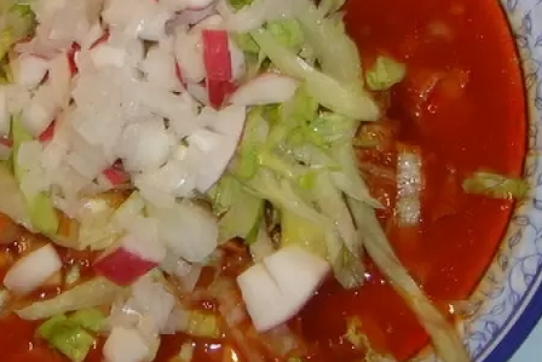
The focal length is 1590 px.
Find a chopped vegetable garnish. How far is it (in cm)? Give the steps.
Location: (496, 185)
Edge pixels: (463, 182), (528, 189)
Size in pixels = √((528 - 463)² + (189 - 182)²) = 65 px
True size ≈ 1.9 cm
Depth = focal length × true size / size in pixels = 1590 × 1.9 / 65 = 46.5 cm
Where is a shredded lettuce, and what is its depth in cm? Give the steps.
Location: (73, 299)
Edge pixels: (17, 314), (117, 287)
Size in pixels = √((117 - 17)² + (314 - 287)²) = 104 px
True size ≈ 3.1 cm
Depth = focal length × true size / size in pixels = 1590 × 3.1 / 104 = 47.4 cm
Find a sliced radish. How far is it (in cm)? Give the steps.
Location: (281, 285)
Edge pixels: (248, 312), (316, 256)
Size in pixels = √((316 - 248)² + (312 - 256)²) = 88 px
True size ≈ 2.6 cm
Depth = focal length × true size / size in pixels = 1590 × 2.6 / 88 = 47.0 cm
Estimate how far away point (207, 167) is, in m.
0.476
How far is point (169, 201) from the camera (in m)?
0.472
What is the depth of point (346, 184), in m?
0.482
